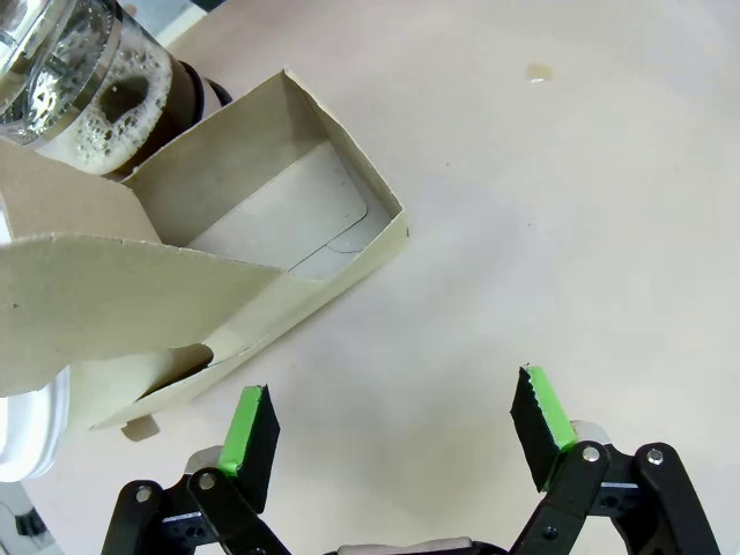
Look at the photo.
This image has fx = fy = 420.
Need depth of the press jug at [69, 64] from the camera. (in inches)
The press jug at [69, 64] sits 5.0in from the camera.
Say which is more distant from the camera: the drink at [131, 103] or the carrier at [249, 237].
Between the drink at [131, 103] and the carrier at [249, 237], the more distant from the lens is the carrier.
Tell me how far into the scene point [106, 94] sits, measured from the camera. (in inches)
Point [106, 94] lies at roughly 5.8in from the camera.
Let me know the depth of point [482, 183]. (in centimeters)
The distance from the camera to point [482, 183] is 23.8cm.
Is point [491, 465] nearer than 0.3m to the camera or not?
Yes
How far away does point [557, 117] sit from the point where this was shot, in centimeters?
Relative to the camera, point [557, 117] sits at a depth of 23.3cm.
